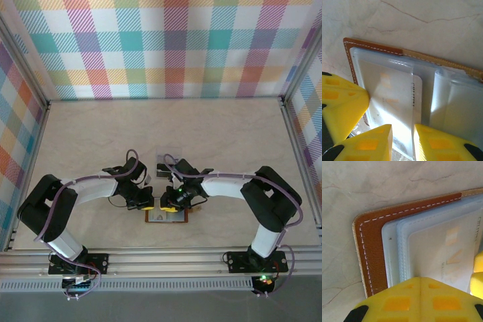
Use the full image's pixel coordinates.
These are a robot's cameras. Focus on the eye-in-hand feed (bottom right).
**Vertically, in the tool's frame, how far is it from the tool tip's line to the pale credit card at (443, 247) in mm? Answer in a sentence.**
Relative to where the jaws point in the wrist view, the pale credit card at (443, 247) is 19 millimeters up.

**Determine the axial distance between the fingertips and the pale credit card at (443, 247). Give it in mm. Answer in a sentence.**
Along the gripper's pointing direction, the pale credit card at (443, 247) lies ahead of the fingertips by 9 millimeters.

**how far sideways is the pale credit card at (443, 247) from the tool tip
Give it in mm. Answer in a sentence.**
To be in line with the pale credit card at (443, 247), the fingertips should slide 12 millimeters right.

